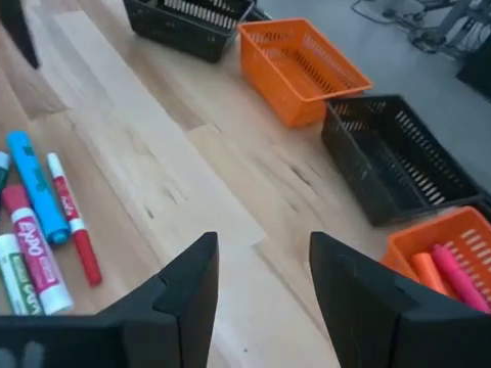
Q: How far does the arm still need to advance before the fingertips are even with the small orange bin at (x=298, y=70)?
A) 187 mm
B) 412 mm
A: B)
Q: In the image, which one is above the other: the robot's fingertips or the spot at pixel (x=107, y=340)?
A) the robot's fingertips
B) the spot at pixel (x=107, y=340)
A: A)
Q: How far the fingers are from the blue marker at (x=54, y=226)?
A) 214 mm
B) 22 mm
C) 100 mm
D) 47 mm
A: A)
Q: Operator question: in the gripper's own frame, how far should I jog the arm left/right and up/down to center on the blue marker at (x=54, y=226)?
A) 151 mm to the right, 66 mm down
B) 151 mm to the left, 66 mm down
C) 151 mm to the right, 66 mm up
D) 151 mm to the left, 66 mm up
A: B)
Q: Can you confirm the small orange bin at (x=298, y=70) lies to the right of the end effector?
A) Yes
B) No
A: A)
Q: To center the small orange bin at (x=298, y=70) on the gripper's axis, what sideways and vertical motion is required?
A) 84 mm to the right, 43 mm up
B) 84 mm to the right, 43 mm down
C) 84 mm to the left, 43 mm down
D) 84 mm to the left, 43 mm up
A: A)
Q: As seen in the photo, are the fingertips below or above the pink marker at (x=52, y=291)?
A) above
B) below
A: A)
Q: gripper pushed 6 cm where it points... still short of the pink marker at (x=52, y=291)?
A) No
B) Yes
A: B)
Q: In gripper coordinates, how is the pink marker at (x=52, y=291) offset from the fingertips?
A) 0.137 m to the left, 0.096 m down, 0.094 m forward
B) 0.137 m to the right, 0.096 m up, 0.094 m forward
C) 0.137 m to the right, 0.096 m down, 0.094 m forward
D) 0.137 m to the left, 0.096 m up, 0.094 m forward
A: A)
